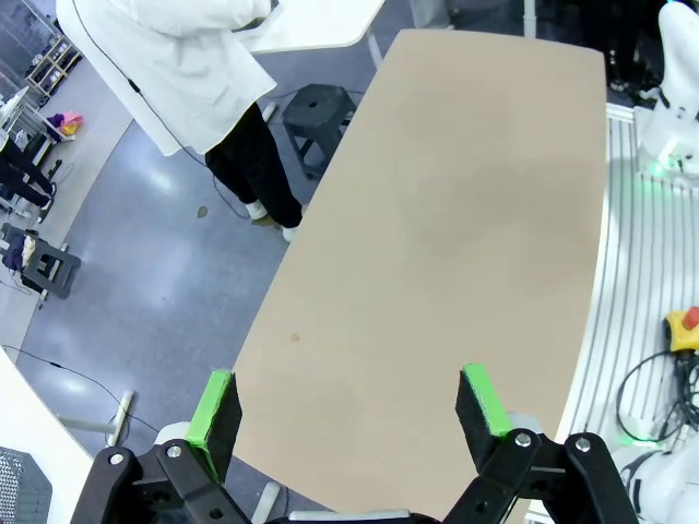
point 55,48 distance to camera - 4.225 m.
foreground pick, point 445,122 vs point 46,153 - Point 445,122.
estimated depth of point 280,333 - 0.756 m.
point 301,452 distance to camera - 0.646 m.
